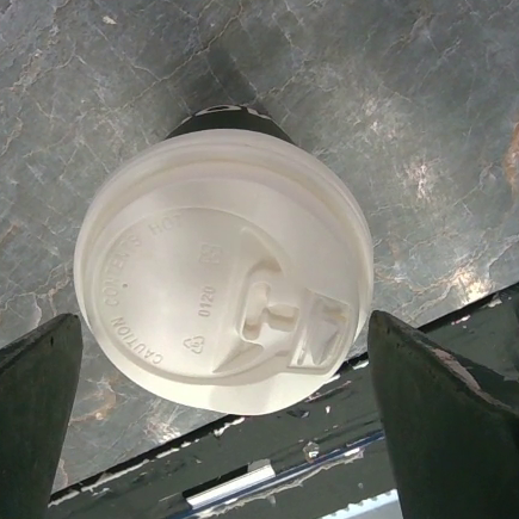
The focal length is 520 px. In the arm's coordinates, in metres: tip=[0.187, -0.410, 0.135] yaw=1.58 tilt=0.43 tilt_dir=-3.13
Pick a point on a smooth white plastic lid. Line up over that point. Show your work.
Smooth white plastic lid: pixel (222, 261)
Spot straight below the gripper: (222, 321)
Offset right in the image ~ 0.001 m
Offset up in the image ~ 0.020 m
Image right, in the arm's axes = (cos(yaw), sin(yaw)) = (cos(1.58), sin(1.58)) = (-0.009, 1.000)
Image up, in the arm's axes = (-sin(yaw), cos(yaw)) = (-1.000, -0.009)
Move = offset right * image right + offset up * image up = 0.001 * (-0.009, 1.000) + 0.020 * (-1.000, -0.009) = (-0.020, 0.001) m
New position = tip + move = (0.187, -0.410) + (-0.020, 0.001) = (0.167, -0.409) m
Distance to move = sqrt((-0.020)**2 + 0.001**2) = 0.02002 m
Already lined up (within 0.02 m)? 0.02002 >= 0.02, so no
